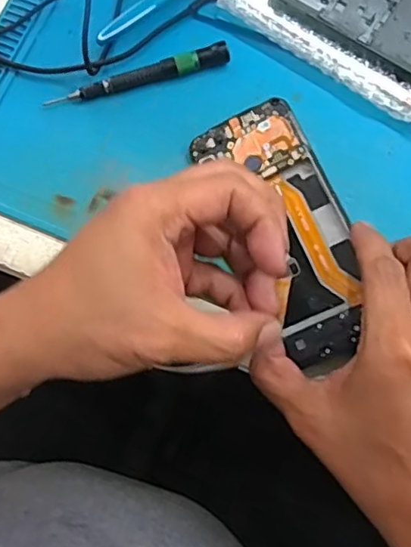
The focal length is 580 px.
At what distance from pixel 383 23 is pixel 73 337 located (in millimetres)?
290

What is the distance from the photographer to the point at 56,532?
355mm

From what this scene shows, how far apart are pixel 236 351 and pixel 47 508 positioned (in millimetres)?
173

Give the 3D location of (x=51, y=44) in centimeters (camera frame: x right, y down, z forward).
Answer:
(-11.3, -16.8, 39.9)

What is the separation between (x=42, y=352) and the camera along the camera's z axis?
27.1cm

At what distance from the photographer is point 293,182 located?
0.361 meters

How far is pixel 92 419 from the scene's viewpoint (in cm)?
55.2

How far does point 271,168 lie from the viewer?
360 mm

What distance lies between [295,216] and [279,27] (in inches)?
5.36

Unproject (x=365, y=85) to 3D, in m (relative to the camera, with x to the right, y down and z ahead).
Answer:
(0.109, -0.128, 0.377)

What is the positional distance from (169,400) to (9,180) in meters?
0.278

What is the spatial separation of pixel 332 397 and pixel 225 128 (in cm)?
17.9

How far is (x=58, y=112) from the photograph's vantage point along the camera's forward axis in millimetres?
385

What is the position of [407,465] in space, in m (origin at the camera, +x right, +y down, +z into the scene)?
(0.091, 0.084, 0.279)

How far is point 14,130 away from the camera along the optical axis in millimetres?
384

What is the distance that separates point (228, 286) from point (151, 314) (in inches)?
2.57

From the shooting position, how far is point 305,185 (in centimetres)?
35.8

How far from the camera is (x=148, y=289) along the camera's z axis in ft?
0.857
